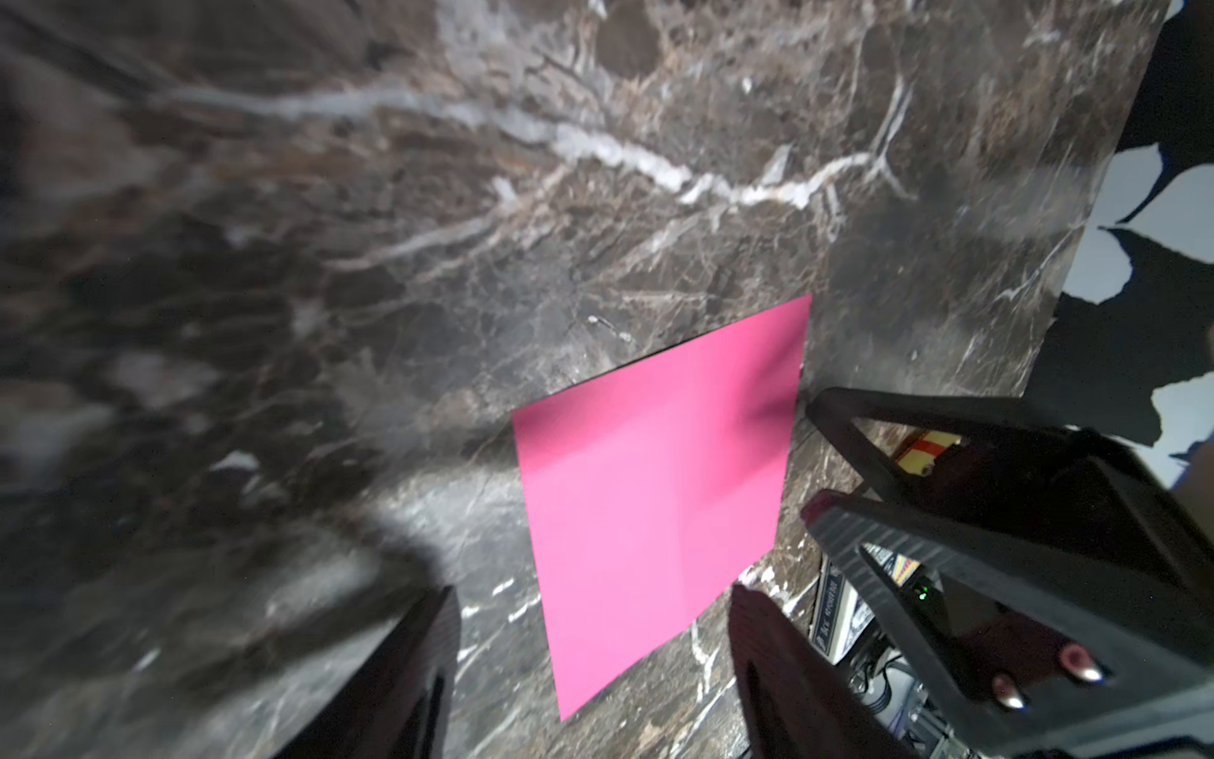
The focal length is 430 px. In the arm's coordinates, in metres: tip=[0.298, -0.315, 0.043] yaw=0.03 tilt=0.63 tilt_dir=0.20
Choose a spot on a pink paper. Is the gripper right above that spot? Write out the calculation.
Pink paper: at (651, 451)
Going straight down, the gripper lands at: (541, 539)
Error right in the picture ≈ 0.038 m
Error up in the picture ≈ 0.012 m
Picture right, in the arm's axes = (cos(yaw), sin(yaw)) = (cos(0.03), sin(0.03)) = (1.000, 0.030)
Picture up, in the arm's axes = (-sin(yaw), cos(yaw)) = (-0.030, 1.000)
Move = error right × picture right + error up × picture up = 0.038 × (1.000, 0.030) + 0.012 × (-0.030, 1.000) = (0.038, 0.013) m
New position = tip + move = (0.298, -0.315) + (0.038, 0.013) = (0.336, -0.302) m
Distance to move = √(0.038² + 0.013²) = 0.040 m
Lined up (within 0.02 m)? 0.040 ≥ 0.02, so no
